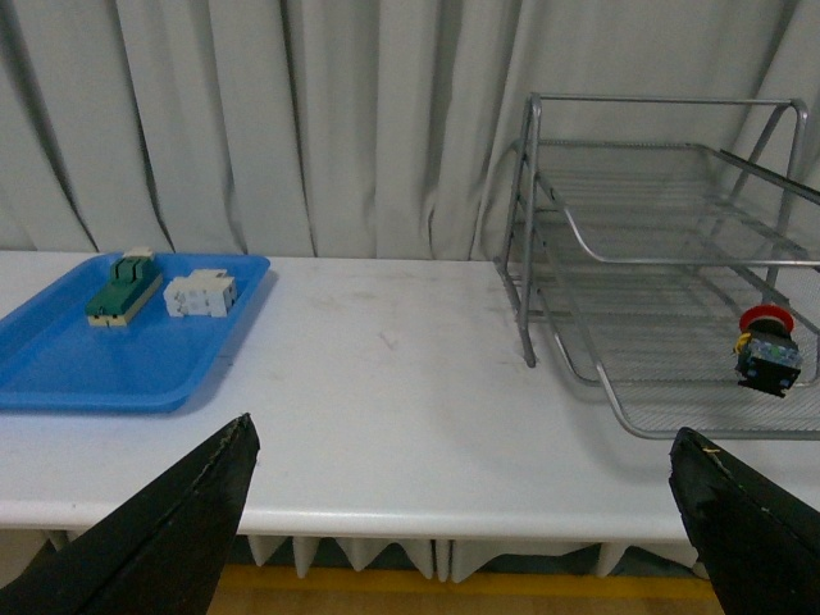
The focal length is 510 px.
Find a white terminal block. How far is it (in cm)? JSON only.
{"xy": [206, 294], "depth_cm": 61.9}
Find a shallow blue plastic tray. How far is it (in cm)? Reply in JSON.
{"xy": [60, 364], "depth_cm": 54.9}
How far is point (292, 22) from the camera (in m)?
0.586
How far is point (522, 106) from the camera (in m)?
0.626
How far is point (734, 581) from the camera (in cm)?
8.1
